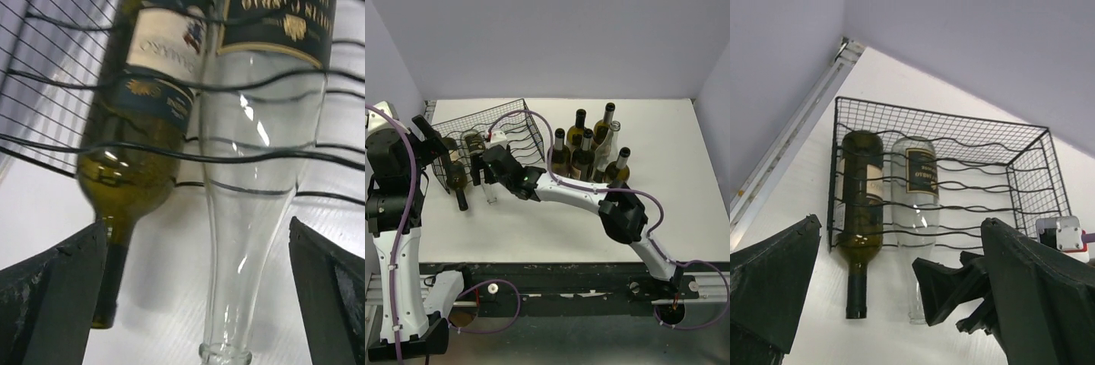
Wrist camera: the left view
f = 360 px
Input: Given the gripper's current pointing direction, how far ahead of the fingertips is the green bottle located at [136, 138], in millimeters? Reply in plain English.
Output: The green bottle located at [136, 138] lies ahead of the gripper tips, along the gripper axis, by 99 mm.
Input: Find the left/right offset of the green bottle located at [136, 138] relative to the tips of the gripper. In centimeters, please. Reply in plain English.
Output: The side-to-side move that centers the gripper on the green bottle located at [136, 138] is 4.4 cm left.
